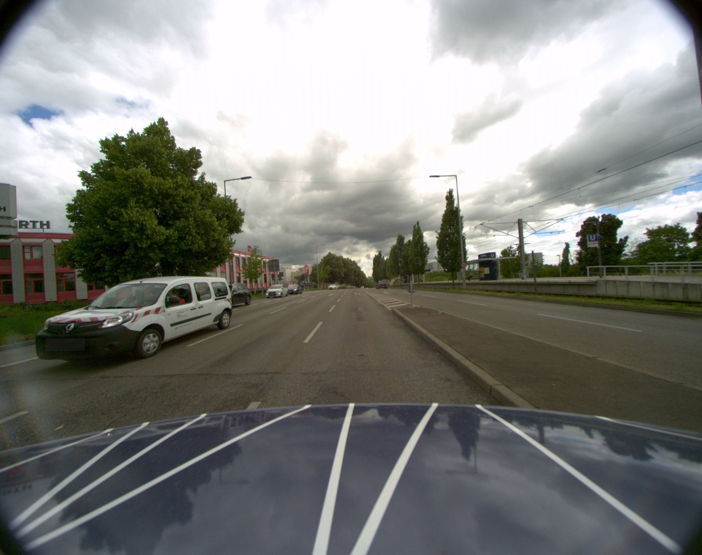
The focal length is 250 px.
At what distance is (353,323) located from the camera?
30.7ft

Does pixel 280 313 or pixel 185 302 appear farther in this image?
pixel 280 313

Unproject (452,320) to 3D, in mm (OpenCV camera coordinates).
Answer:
(3523, 1397, 8623)

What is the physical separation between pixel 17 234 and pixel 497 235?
37797 mm

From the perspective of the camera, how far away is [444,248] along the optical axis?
25.8 metres

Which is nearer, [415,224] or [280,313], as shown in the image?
[280,313]

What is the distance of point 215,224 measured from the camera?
48.5ft

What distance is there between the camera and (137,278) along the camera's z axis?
55.1ft

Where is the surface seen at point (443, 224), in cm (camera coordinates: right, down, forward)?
(1010, -614, 2728)

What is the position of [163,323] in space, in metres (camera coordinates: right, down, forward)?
(-4.40, 1.01, 5.75)

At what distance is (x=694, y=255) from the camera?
2943cm

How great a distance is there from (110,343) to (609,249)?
57596 mm

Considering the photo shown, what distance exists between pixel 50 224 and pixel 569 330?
4292cm

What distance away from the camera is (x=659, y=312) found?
331 inches

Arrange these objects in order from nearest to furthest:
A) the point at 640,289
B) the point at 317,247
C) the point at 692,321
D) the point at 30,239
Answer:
the point at 692,321 → the point at 640,289 → the point at 30,239 → the point at 317,247

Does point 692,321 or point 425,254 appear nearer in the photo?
point 692,321

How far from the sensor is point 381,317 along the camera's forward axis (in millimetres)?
10562

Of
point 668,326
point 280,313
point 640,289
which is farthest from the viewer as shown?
point 640,289

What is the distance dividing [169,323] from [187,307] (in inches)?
32.9

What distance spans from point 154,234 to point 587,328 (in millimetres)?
17443

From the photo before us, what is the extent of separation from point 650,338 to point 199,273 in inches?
895

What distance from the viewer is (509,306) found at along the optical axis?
12.4 m

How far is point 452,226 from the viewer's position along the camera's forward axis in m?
25.5
